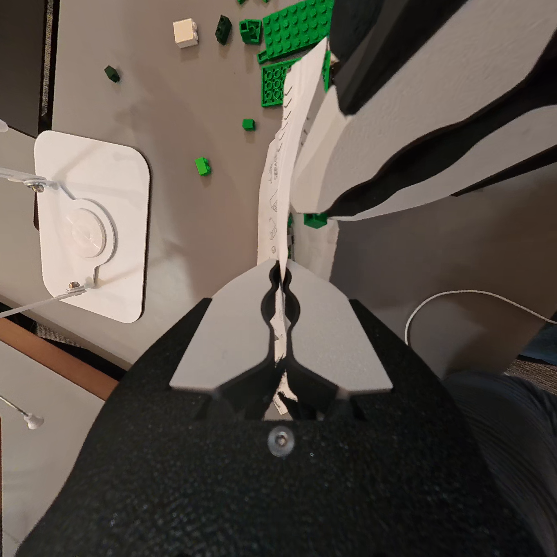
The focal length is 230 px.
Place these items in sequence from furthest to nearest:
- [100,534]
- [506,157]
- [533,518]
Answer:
[533,518] > [506,157] > [100,534]

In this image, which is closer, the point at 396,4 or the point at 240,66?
the point at 396,4

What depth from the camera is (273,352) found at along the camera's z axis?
7.4 cm

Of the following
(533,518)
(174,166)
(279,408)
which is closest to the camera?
(533,518)

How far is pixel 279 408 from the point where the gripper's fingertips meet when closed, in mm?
232

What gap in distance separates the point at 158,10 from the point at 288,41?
14.1 centimetres

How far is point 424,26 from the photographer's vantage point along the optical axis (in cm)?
4.5

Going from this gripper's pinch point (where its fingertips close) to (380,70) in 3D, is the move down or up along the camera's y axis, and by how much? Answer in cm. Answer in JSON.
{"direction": "up", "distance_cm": 3.7}

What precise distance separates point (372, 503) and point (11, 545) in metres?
0.890

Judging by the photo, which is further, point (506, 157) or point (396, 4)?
point (506, 157)

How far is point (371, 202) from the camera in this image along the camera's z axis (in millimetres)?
104

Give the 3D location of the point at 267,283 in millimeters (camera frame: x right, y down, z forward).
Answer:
(-5, 2, 105)

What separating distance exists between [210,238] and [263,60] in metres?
0.179

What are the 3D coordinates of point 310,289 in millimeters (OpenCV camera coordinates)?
(14, 5, 101)

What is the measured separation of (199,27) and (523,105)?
292 mm

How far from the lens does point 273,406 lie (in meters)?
0.310

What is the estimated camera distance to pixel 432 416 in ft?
0.189

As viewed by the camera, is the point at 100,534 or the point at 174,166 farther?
the point at 174,166

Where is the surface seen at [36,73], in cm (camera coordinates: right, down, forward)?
(-28.4, -24.2, 27.5)

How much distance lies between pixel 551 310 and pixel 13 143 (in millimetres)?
638

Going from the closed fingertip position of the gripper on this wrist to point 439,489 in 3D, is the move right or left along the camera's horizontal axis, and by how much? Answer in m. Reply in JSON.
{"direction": "right", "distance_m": 0.029}

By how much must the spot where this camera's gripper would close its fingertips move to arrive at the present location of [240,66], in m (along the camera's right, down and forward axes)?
(-0.037, -0.196, 0.082)

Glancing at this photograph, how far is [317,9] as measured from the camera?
0.197 meters

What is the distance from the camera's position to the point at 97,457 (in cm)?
5.0

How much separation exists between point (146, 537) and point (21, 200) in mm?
466

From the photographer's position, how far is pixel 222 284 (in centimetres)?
28.6

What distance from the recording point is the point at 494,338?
0.230 meters
